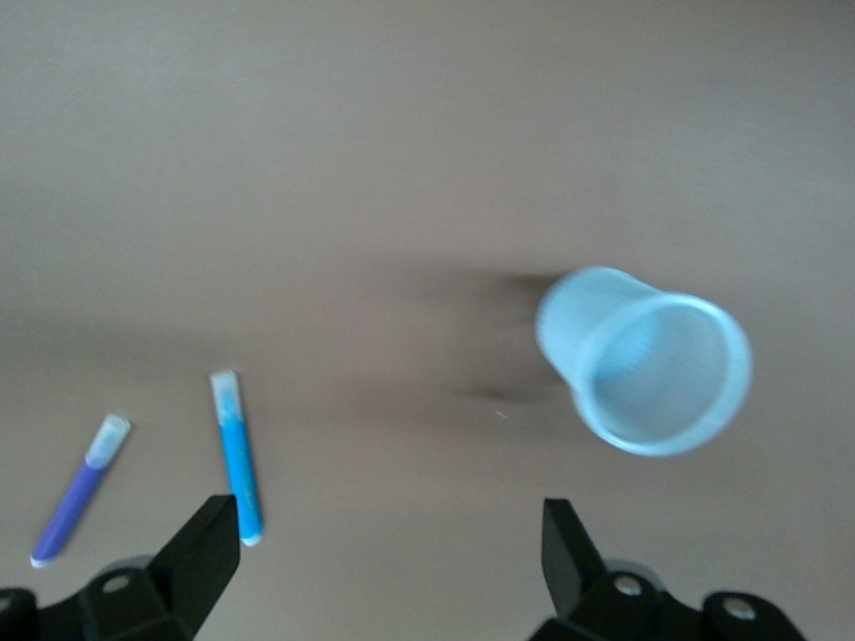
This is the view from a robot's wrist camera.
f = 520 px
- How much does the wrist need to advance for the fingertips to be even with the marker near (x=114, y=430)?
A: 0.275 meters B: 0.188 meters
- B: 0.188 meters
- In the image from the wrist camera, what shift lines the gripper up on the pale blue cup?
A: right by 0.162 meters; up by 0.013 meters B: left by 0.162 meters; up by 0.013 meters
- A: right by 0.162 meters; up by 0.013 meters
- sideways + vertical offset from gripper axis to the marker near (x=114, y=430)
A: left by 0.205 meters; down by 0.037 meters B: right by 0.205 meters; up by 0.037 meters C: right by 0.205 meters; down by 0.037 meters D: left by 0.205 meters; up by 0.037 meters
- A: left by 0.205 meters; down by 0.037 meters
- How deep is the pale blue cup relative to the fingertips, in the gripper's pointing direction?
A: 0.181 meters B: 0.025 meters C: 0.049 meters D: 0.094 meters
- A: 0.181 meters
